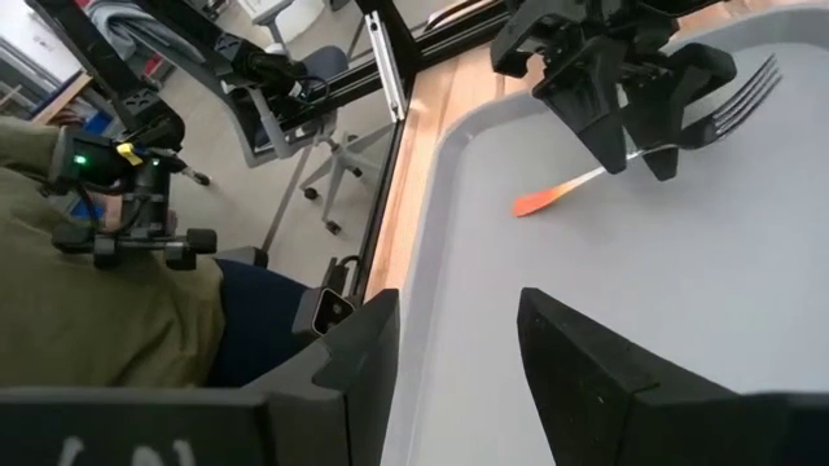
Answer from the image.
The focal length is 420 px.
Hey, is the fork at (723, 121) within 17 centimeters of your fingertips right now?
No
